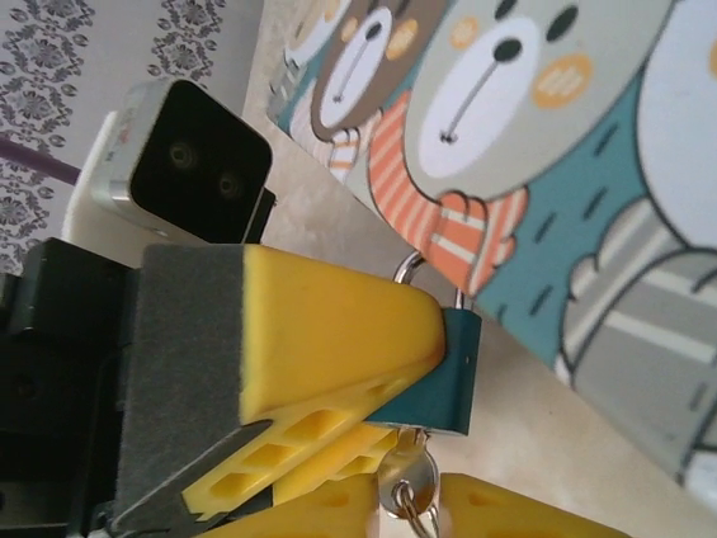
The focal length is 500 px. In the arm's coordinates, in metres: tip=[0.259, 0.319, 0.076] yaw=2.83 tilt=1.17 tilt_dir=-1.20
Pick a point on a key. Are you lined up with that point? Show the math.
Key: at (414, 472)
Spot straight below the gripper: (415, 498)
Gap right in the picture ≈ -0.002 m
Gap up in the picture ≈ 0.005 m
Picture right, in the arm's axes = (cos(yaw), sin(yaw)) = (cos(2.83), sin(2.83)) = (-0.952, 0.307)
Picture up, in the arm's axes = (-sin(yaw), cos(yaw)) = (-0.307, -0.952)
Move = gap right · picture right + gap up · picture up = -0.002 · (-0.952, 0.307) + 0.005 · (-0.307, -0.952) = (0.000, -0.005) m
New position = tip + move = (0.259, 0.319) + (0.000, -0.005) = (0.259, 0.314) m
Length of the move = √(0.000² + (-0.005)²) = 0.005 m
Lined up (within 0.02 m)? 0.005 < 0.02, so yes
